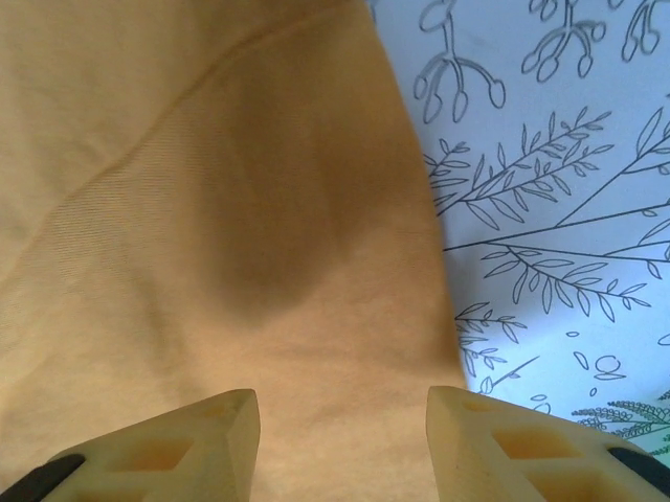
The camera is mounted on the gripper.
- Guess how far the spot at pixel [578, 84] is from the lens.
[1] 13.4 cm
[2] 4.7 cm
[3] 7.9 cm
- 3
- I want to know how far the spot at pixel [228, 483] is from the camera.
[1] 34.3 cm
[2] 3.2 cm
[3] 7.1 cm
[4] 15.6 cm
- 3
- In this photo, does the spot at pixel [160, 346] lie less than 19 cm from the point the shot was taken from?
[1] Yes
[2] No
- 1
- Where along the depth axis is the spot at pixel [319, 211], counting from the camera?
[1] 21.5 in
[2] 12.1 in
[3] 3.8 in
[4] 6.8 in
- 3
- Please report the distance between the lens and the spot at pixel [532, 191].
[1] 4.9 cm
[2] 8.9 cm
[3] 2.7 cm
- 2
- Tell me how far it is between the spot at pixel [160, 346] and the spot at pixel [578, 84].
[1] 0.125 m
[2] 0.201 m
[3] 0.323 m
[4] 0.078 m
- 1
